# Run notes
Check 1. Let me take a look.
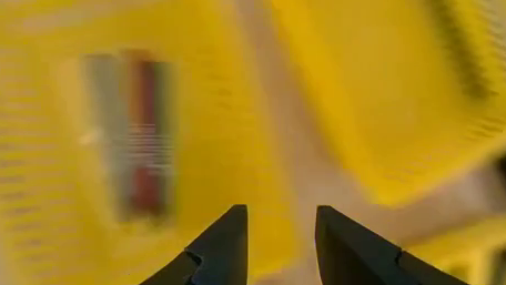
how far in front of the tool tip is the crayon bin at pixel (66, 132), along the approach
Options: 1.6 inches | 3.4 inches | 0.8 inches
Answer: 3.4 inches
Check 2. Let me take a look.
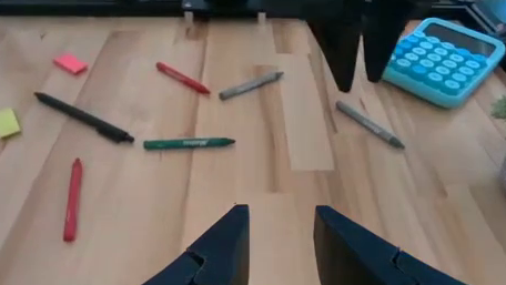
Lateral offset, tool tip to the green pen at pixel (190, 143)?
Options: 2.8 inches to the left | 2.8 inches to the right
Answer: 2.8 inches to the left
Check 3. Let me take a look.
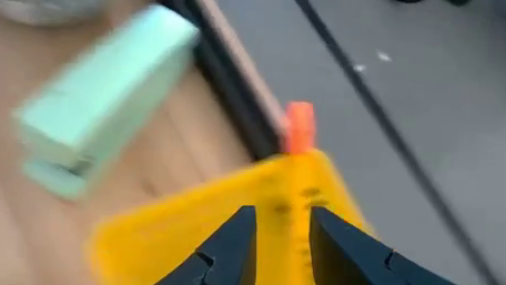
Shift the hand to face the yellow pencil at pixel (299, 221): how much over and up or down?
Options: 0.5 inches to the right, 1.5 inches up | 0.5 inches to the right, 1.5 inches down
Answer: 0.5 inches to the right, 1.5 inches down
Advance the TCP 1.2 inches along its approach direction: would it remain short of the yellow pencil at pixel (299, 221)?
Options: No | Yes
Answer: Yes
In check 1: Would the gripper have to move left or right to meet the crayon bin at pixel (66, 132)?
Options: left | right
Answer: left
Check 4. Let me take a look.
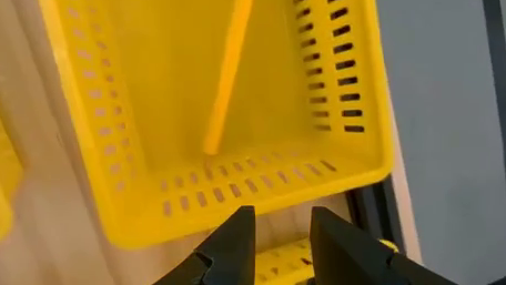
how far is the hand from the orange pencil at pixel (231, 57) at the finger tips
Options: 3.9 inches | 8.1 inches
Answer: 3.9 inches
